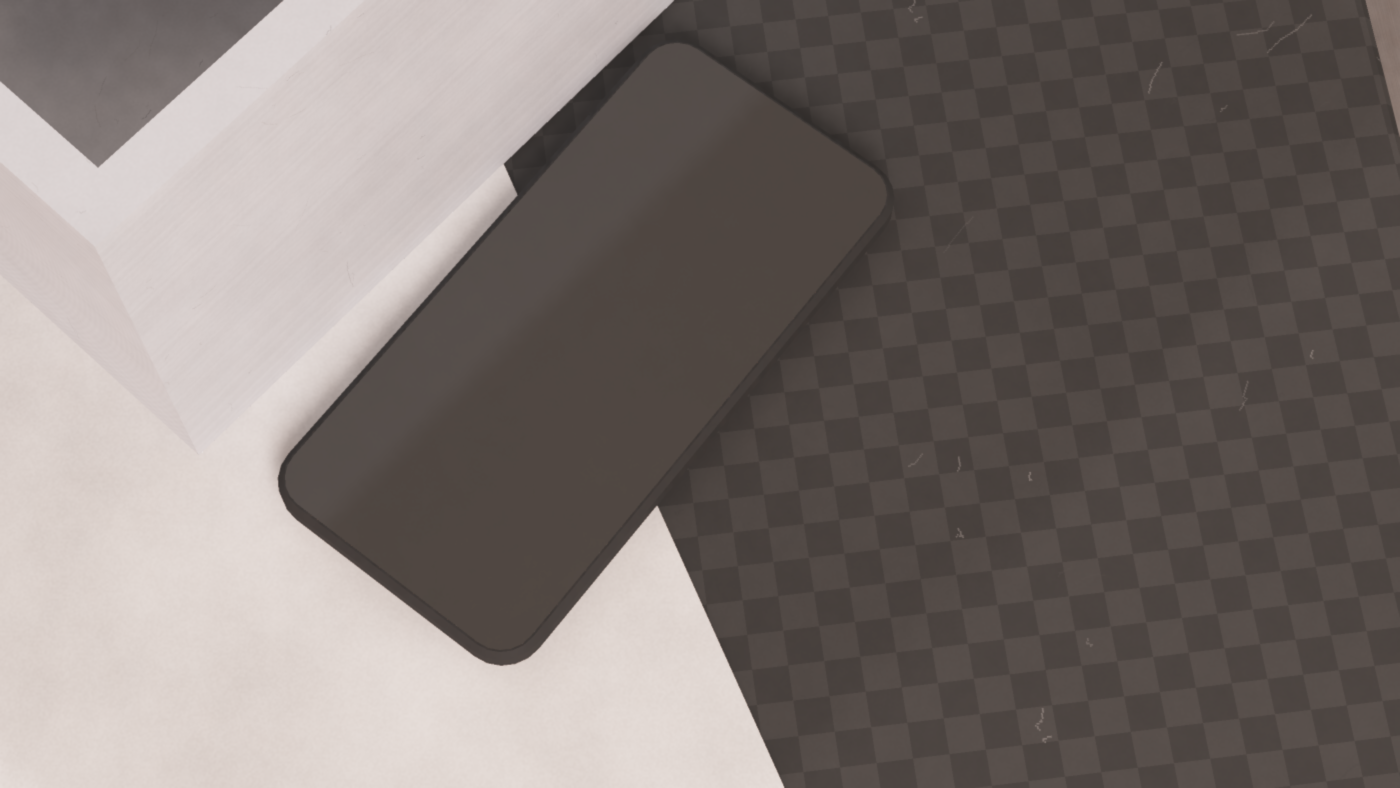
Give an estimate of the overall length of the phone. 6.2 in
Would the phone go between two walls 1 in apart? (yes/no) no
